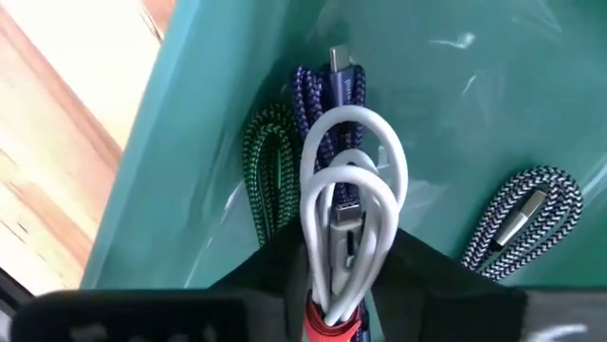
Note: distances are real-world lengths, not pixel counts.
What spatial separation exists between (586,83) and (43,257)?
25.5 cm

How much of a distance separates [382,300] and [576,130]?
4.36 inches

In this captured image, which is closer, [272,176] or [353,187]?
[353,187]

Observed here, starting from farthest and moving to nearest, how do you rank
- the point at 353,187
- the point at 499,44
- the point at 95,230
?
1. the point at 95,230
2. the point at 499,44
3. the point at 353,187

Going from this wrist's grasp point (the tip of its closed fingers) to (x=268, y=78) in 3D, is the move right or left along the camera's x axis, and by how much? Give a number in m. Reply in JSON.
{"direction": "left", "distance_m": 0.025}

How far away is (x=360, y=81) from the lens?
9.8 cm

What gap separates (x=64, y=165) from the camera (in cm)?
13.2

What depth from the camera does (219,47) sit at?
0.356 feet

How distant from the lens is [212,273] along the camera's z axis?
15.3 centimetres

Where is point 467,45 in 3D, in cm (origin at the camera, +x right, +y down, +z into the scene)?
(5.8, -4.6, 11.2)

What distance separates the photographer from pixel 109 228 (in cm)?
14.4

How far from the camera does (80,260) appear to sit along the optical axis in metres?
0.153

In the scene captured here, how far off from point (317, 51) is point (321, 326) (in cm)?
9.3

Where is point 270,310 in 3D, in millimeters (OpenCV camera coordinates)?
(-6, 20, 45)

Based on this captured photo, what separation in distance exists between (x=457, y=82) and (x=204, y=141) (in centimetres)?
10.2

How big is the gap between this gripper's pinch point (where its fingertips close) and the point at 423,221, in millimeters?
53

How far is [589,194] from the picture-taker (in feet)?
0.443

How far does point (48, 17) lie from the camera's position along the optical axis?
109 millimetres

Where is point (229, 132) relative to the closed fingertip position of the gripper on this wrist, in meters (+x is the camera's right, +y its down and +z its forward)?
(-0.042, -0.034, 0.013)

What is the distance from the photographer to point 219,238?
5.72 inches

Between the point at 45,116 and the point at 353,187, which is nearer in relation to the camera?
the point at 353,187

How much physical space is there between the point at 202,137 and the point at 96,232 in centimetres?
7.6

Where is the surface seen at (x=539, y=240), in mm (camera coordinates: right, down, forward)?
(105, 32, 139)

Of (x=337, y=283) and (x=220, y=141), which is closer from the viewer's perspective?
(x=337, y=283)

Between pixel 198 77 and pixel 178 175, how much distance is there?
0.043 meters

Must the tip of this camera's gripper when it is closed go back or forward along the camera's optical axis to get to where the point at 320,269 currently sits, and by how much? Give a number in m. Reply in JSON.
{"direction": "back", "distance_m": 0.023}

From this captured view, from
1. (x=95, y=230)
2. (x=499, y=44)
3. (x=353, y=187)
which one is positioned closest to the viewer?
(x=353, y=187)
